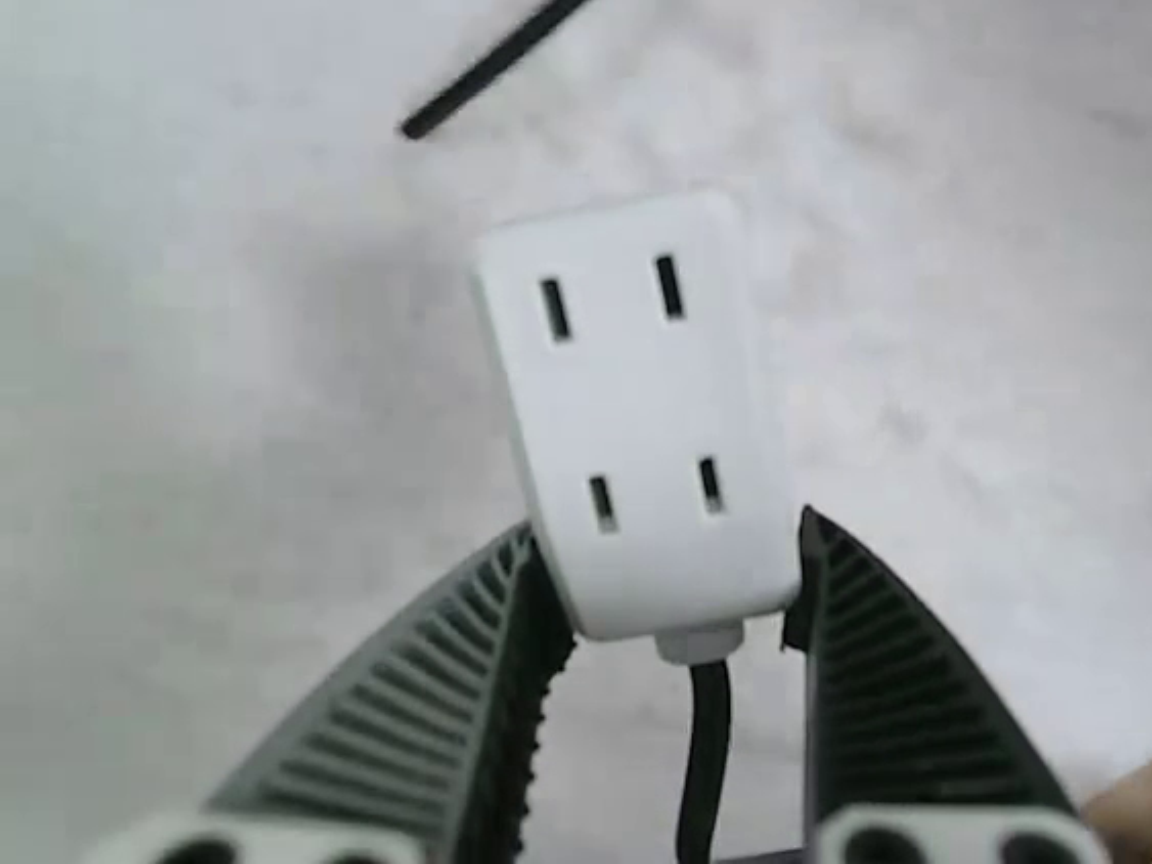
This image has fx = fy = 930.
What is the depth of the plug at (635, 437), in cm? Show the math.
True span ~ 2.8 cm
Opposite edges: (519, 459), (776, 411)
Span in the image = sqrt((776 - 519)**2 + (459 - 411)**2) = 261 px
Depth = focal length * true span / span in the image = 930 * 2.8 / 261 = 10.0 cm
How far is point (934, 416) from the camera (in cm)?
17.6
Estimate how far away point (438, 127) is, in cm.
15.1
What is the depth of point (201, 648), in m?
0.200
